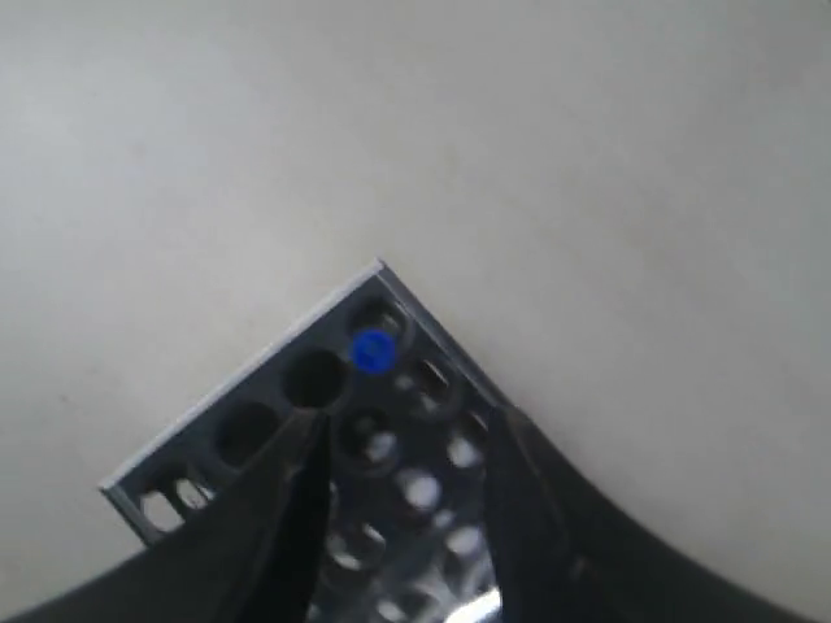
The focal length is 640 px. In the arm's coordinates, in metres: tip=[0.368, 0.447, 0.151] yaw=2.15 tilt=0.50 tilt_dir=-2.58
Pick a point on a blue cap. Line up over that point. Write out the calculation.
Blue cap: pixel (373, 348)
Where the gripper would land: (403, 424)
Error right in the picture ≈ -0.009 m
Error up in the picture ≈ 0.021 m
Picture right, in the arm's axes = (cos(yaw), sin(yaw)) = (cos(2.15), sin(2.15)) = (-0.547, 0.837)
Picture up, in the arm's axes = (-sin(yaw), cos(yaw)) = (-0.837, -0.547)
Move = error right * picture right + error up * picture up = -0.009 * (-0.547, 0.837) + 0.021 * (-0.837, -0.547) = (-0.013, -0.019) m
New position = tip + move = (0.368, 0.447) + (-0.013, -0.019) = (0.355, 0.428) m
Length of the move = sqrt((-0.013)^2 + (-0.019)^2) = 0.023 m
Lined up already (within 0.02 m)? 0.023 >= 0.02, so no
